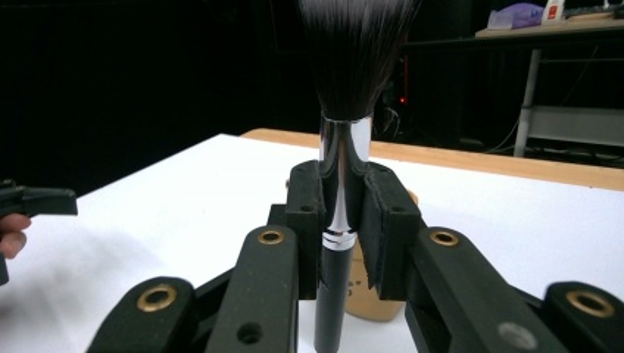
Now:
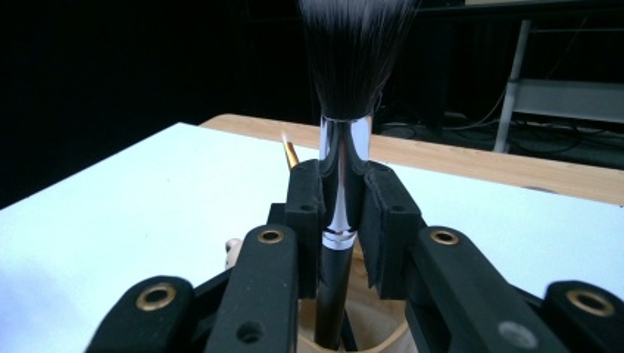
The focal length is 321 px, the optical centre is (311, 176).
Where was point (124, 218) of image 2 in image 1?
[182, 201]
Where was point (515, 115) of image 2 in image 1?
[531, 141]
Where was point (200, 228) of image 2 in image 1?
[246, 207]
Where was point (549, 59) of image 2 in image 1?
[561, 87]
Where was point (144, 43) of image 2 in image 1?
[186, 71]
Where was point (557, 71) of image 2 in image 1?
[569, 98]
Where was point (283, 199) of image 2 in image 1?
hidden
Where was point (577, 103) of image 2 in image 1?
[591, 129]
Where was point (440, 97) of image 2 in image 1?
[456, 123]
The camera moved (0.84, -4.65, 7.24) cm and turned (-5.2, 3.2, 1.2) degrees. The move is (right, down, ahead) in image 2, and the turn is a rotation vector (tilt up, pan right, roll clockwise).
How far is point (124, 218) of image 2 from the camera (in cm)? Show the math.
In image 1: (182, 201)
Lens distortion: small
Without the rotation = (182, 201) rotated by (5.2, -3.2, -1.2) degrees = (161, 175)
Parallax in y = 175 - 218 = -43 px
Pixels from centre = 175 - 176 = -1 px
Depth = (focal length * move down - pixels from centre * move ahead) / parallax = (321 * (-4.65) - (-1) * 7.24) / (-43) = (-1492.65 - (-7.24)) / (-43) = -1485.41 / (-43) = 34.5 cm
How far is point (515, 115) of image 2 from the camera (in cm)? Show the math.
In image 1: (531, 141)
Lens distortion: small
Without the rotation = (531, 141) rotated by (5.2, -3.2, -1.2) degrees = (507, 109)
Parallax in x = 507 - 515 = -8 px, too small to triangulate
Depth by eye ~ 174.8 cm
